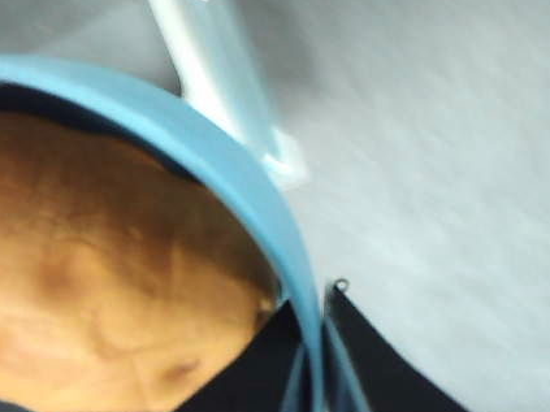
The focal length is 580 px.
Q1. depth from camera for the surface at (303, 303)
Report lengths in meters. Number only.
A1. 0.10

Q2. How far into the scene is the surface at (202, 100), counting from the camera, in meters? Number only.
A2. 0.31

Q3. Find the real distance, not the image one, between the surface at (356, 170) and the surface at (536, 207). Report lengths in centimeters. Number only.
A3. 9

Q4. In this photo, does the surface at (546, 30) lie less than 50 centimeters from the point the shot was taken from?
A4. yes

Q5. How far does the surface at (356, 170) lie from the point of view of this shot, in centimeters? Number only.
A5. 29

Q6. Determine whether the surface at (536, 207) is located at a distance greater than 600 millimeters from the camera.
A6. no

